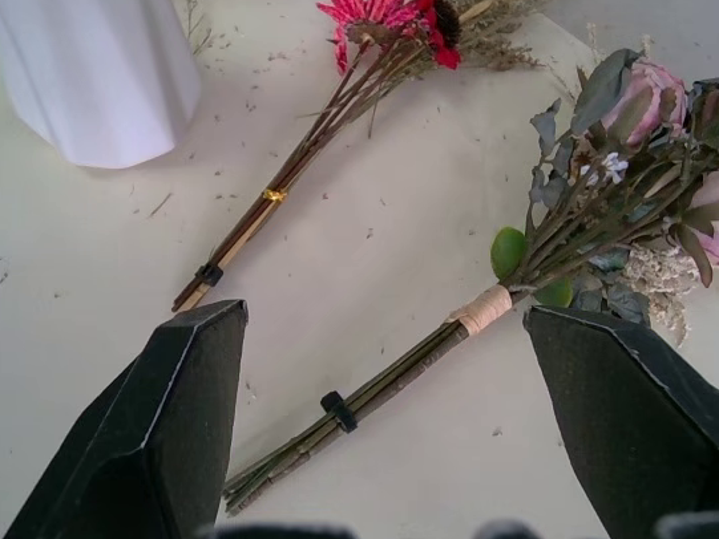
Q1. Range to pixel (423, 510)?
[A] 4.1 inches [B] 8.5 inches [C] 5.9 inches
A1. B

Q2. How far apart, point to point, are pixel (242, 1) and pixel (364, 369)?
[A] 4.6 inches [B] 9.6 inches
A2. B

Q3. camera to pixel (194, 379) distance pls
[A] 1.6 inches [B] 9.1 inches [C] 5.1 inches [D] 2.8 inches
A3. D

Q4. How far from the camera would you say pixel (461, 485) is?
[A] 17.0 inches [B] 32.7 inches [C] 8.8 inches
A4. C

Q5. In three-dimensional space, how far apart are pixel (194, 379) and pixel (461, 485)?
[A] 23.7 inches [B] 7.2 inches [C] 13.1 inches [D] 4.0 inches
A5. B

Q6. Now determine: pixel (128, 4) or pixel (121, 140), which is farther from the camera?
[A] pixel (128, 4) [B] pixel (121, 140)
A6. B

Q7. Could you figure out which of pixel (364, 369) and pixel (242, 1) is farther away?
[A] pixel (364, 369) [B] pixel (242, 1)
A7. B

